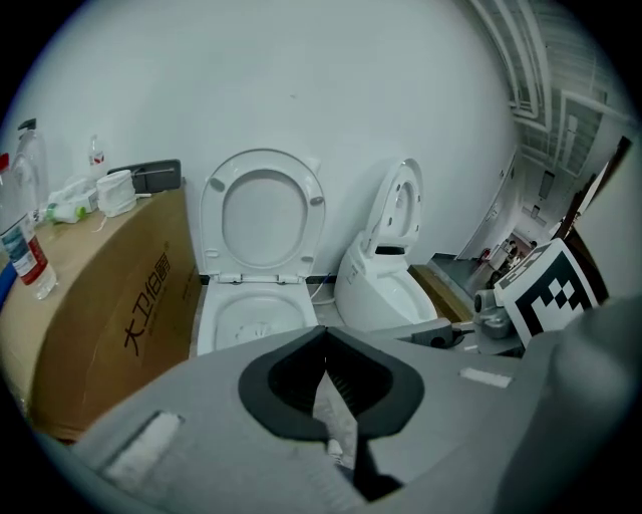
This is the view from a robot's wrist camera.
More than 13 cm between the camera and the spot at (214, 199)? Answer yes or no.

Yes.

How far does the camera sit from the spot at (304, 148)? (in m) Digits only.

0.564

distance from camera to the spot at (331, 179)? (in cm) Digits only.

69.2

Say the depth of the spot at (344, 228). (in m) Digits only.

0.910

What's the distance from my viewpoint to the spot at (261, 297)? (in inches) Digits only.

20.6

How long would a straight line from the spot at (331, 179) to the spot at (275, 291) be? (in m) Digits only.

0.572

